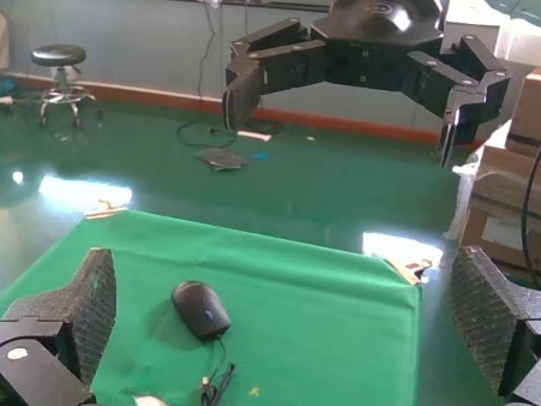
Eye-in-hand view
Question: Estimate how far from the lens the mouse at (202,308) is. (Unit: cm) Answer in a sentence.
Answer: It's 72.0 centimeters away.

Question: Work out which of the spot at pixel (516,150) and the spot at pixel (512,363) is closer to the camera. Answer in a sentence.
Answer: The spot at pixel (512,363) sits closer.

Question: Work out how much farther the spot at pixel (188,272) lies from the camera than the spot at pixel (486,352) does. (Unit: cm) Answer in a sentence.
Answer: It's 69.9 centimeters deeper.

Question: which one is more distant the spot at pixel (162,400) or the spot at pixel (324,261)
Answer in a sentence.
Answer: That's the spot at pixel (324,261).

